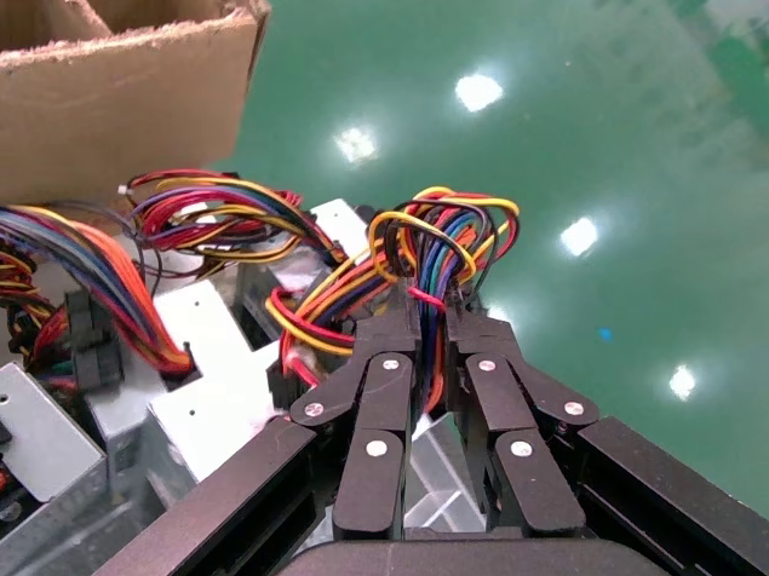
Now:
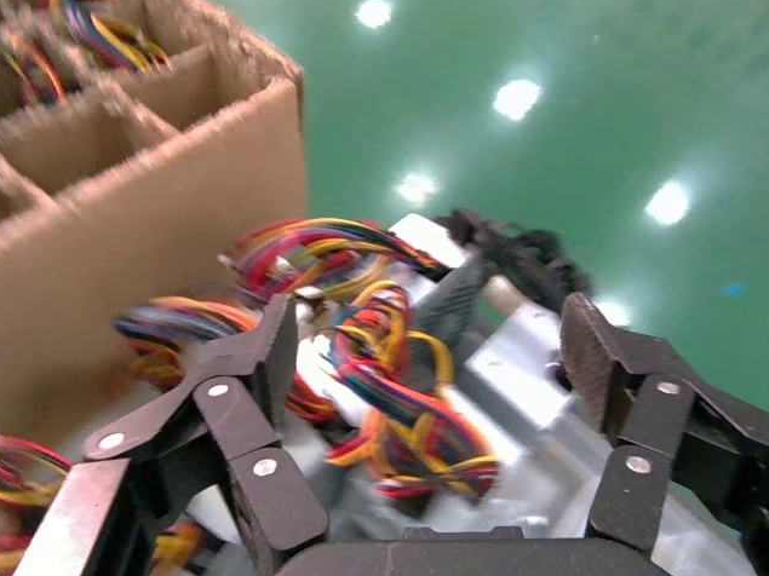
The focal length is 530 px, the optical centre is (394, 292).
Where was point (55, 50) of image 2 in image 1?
out of view
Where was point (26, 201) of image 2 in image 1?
out of view
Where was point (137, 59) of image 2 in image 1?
out of view
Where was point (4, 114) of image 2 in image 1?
out of view
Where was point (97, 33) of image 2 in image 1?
out of view
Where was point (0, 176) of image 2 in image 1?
out of view
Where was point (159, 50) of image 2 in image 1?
out of view
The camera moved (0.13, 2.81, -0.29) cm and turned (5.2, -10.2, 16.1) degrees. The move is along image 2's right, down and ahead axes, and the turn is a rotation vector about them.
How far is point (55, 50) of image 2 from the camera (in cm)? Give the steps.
Match in image 1: out of view, so can't triangulate
Depth by eye ≈ 37.5 cm
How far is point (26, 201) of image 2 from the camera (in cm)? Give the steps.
Match in image 1: out of view, so can't triangulate
Depth by eye ≈ 31.7 cm
